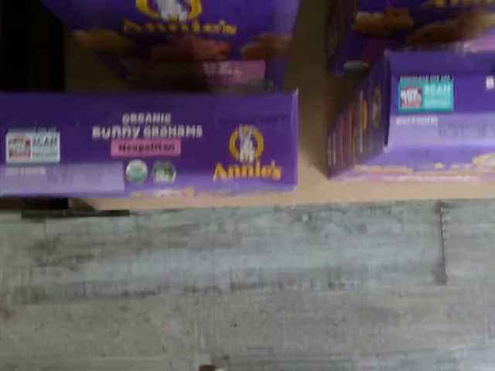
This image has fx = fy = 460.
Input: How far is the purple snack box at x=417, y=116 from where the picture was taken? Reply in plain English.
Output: The z-distance from the camera to the purple snack box at x=417, y=116 is 211 millimeters.
